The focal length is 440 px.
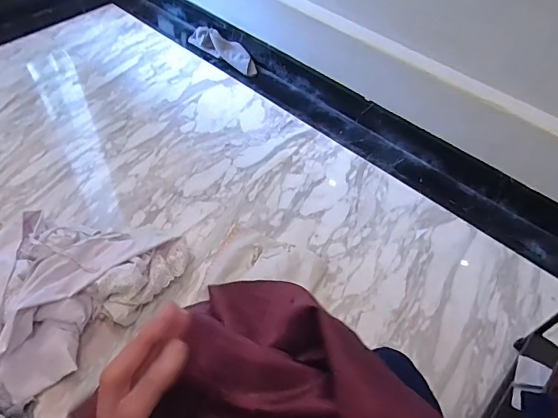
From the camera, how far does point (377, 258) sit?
4.128 ft

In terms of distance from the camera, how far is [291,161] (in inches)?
57.73

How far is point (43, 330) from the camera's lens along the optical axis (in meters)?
0.982

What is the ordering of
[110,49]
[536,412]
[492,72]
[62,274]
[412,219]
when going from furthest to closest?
[110,49]
[492,72]
[412,219]
[62,274]
[536,412]

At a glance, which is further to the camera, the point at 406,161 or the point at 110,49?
the point at 110,49

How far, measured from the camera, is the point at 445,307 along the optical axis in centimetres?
117.6

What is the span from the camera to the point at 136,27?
5.872 feet

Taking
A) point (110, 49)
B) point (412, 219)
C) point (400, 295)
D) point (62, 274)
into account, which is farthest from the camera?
point (110, 49)

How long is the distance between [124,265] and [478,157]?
1.136 m

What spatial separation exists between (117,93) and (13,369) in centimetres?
100.9

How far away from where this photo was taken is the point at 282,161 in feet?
4.790

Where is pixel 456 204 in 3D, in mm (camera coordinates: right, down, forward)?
(558, -14, 1402)

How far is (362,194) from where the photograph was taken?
1393 mm

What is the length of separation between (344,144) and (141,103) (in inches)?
29.27

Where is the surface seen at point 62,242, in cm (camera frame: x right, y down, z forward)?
(-56.2, 8.8, 111.8)

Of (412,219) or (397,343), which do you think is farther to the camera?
(412,219)

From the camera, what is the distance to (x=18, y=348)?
952 mm

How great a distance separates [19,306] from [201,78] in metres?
1.042

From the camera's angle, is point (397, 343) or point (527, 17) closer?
point (397, 343)

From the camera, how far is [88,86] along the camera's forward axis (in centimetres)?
162.6

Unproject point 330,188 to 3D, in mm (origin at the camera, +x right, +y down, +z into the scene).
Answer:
(163, -64, 1399)

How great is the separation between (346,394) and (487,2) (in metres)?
1.551

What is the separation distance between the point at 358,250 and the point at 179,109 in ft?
2.661
